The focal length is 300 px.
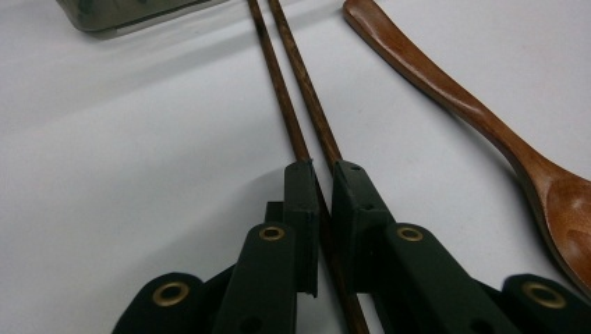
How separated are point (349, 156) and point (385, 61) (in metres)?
0.05

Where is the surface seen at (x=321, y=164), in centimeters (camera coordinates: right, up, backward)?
(1.0, 0.1, -12.0)

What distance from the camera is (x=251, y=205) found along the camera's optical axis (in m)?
0.11

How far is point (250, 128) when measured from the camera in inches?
4.85

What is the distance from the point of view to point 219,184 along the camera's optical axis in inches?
4.46

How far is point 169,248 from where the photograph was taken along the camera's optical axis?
0.10 m

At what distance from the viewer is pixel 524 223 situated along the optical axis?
0.12m

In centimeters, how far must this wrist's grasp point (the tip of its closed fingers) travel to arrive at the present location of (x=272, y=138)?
2.8

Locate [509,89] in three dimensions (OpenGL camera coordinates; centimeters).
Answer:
(10.1, 3.7, -14.2)

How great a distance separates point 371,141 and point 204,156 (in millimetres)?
67

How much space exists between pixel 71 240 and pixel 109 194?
0.02 metres

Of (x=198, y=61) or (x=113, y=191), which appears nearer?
(x=113, y=191)

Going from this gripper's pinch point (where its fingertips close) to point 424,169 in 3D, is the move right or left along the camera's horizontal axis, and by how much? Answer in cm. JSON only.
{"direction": "right", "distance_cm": 4.3}

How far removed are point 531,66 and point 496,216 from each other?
0.278ft

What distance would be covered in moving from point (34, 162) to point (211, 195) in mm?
67

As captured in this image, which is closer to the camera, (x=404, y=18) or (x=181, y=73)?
(x=181, y=73)

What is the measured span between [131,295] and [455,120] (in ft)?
0.47

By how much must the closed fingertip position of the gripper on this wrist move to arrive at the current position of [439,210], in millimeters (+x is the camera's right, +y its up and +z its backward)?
(46, -9, -2)

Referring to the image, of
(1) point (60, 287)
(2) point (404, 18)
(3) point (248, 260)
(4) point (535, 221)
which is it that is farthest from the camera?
(2) point (404, 18)

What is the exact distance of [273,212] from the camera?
8.4 cm

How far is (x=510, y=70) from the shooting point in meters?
0.15

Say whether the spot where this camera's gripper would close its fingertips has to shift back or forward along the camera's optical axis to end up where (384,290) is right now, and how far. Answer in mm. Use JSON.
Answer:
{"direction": "back", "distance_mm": 44}

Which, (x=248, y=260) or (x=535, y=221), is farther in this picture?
(x=535, y=221)

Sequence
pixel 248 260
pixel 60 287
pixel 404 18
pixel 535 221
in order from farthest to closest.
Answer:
pixel 404 18
pixel 535 221
pixel 60 287
pixel 248 260

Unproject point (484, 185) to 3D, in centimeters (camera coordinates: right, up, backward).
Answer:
(7.7, -0.8, -12.2)

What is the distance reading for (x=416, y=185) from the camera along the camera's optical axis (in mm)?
119

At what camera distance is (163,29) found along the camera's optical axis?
0.456 feet
